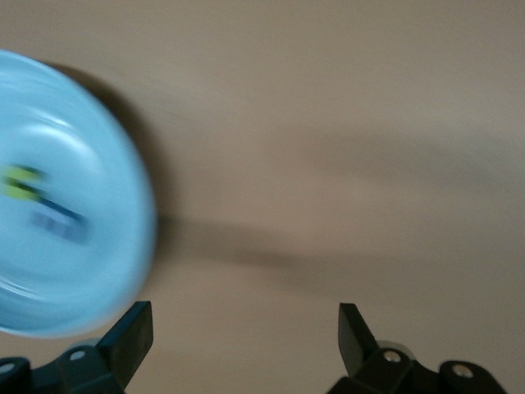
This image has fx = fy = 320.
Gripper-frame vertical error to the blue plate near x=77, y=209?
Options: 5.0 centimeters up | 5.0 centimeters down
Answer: 5.0 centimeters up
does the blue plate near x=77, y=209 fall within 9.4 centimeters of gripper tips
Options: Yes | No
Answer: No
